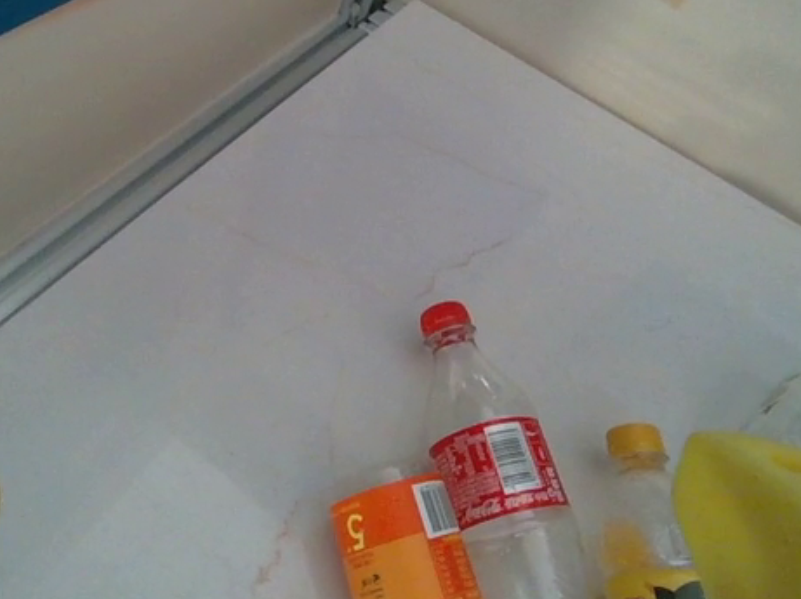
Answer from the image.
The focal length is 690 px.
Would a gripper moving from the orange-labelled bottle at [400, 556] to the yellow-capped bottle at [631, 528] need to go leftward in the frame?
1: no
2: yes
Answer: 1: no
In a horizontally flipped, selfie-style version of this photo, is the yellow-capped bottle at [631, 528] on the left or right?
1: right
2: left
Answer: 2: left
